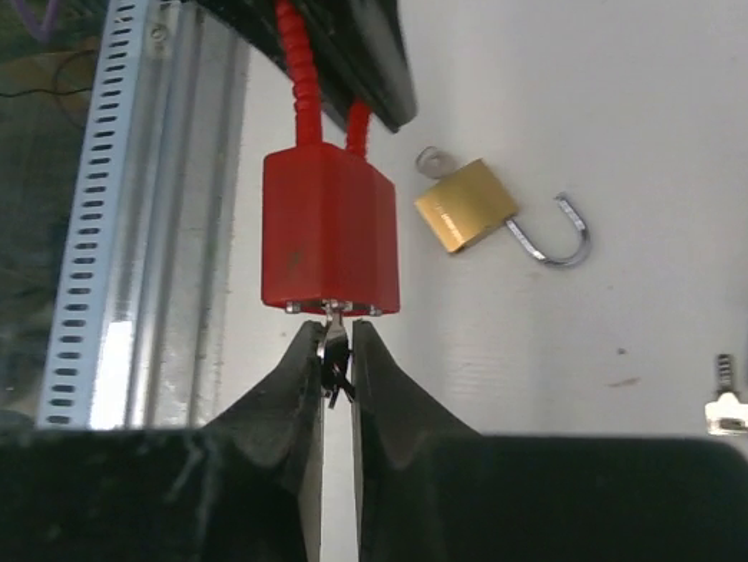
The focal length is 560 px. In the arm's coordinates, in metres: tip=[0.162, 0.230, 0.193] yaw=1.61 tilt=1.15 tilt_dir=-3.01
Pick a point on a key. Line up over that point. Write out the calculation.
Key: at (731, 417)
Where the gripper would land: (340, 333)
Gap right in the image ≈ 0.159 m
Gap up in the image ≈ -0.023 m
Image right, in the arm's axes = (cos(yaw), sin(yaw)) = (cos(1.61), sin(1.61)) = (-0.039, 0.999)
Image up, in the arm's axes = (-sin(yaw), cos(yaw)) = (-0.999, -0.039)
Move = gap right × image right + gap up × image up = 0.159 × (-0.039, 0.999) + (-0.023) × (-0.999, -0.039) = (0.017, 0.160) m
Target = tip + move = (0.162, 0.230) + (0.017, 0.160) = (0.179, 0.390) m
Length of the move = √(0.017² + 0.160²) = 0.161 m
Lined up before the move (within 0.02 m)? 0.161 ≥ 0.02, so no
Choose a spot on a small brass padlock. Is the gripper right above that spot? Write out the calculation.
Small brass padlock: at (469, 202)
Where the gripper would land: (340, 333)
Gap right in the image ≈ 0.038 m
Gap up in the image ≈ 0.097 m
Image right, in the arm's axes = (cos(yaw), sin(yaw)) = (cos(1.61), sin(1.61)) = (-0.039, 0.999)
Image up, in the arm's axes = (-sin(yaw), cos(yaw)) = (-0.999, -0.039)
Move = gap right × image right + gap up × image up = 0.038 × (-0.039, 0.999) + 0.097 × (-0.999, -0.039) = (-0.098, 0.034) m
Target = tip + move = (0.162, 0.230) + (-0.098, 0.034) = (0.064, 0.264) m
Length of the move = √((-0.098)² + 0.034²) = 0.104 m
Lined up (within 0.02 m)? 0.104 ≥ 0.02, so no
